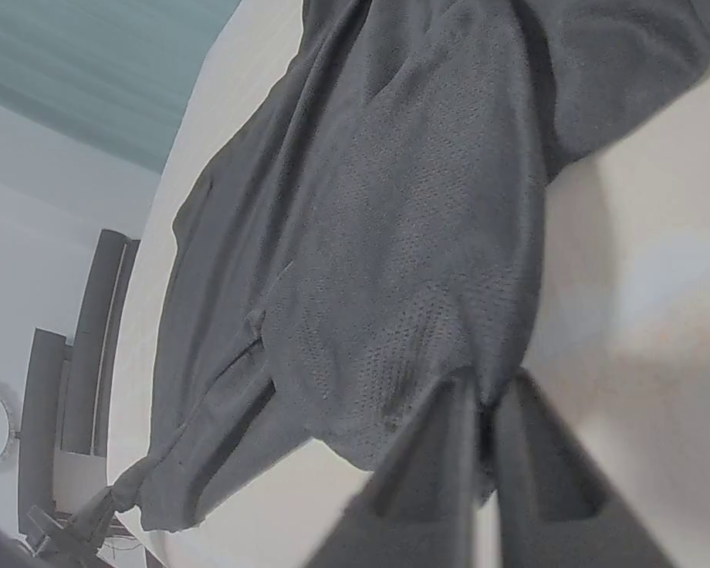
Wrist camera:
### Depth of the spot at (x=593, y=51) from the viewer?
About 3.2 inches from the camera.

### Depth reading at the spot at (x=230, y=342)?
It's roughly 10.6 inches from the lens.

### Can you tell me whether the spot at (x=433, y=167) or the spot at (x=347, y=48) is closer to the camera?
I'd say the spot at (x=433, y=167).

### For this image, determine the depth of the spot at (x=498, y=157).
It's about 4.1 inches away.

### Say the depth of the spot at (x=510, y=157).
3.9 inches.

